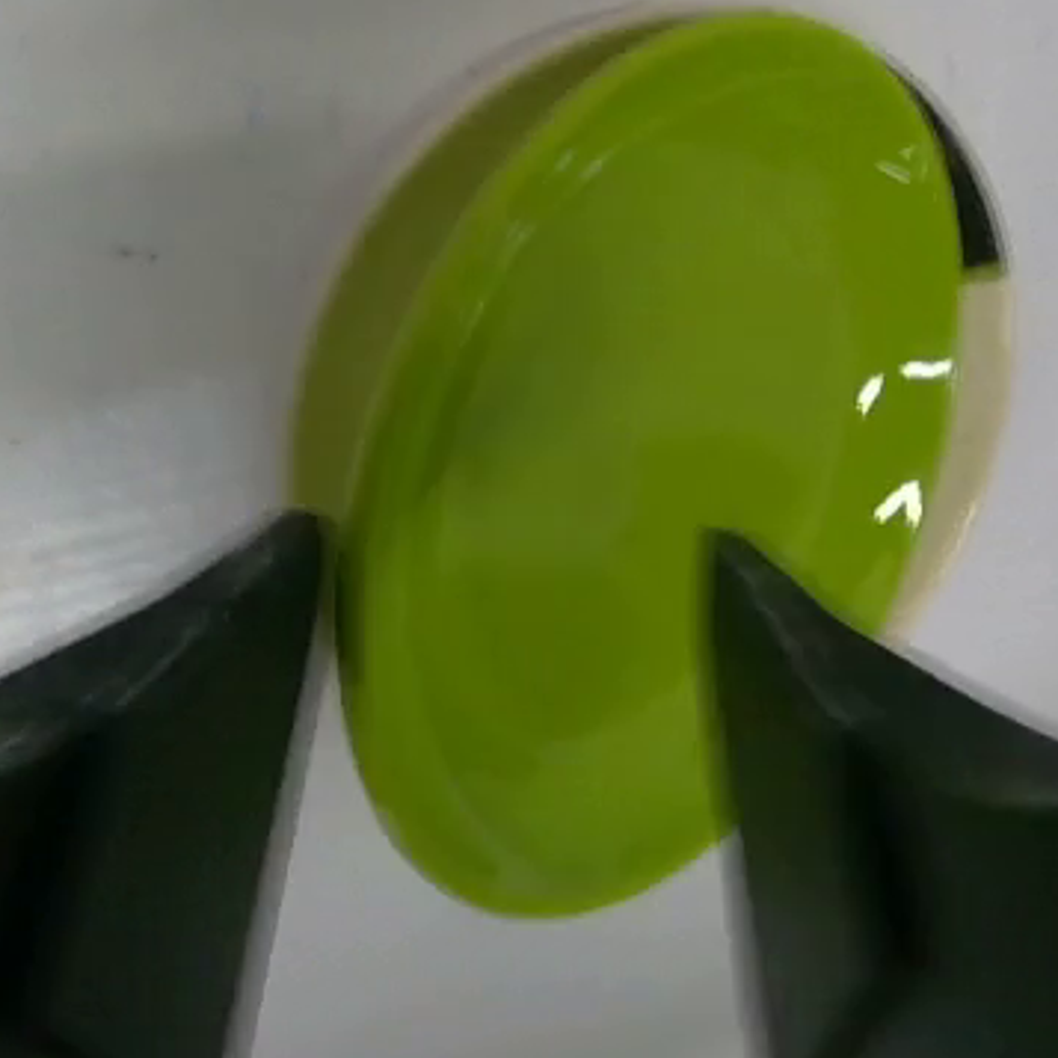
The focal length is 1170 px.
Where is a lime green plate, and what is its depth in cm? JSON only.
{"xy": [677, 333], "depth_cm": 19.8}
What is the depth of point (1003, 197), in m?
0.245
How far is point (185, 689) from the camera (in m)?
0.095
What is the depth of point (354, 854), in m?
0.225
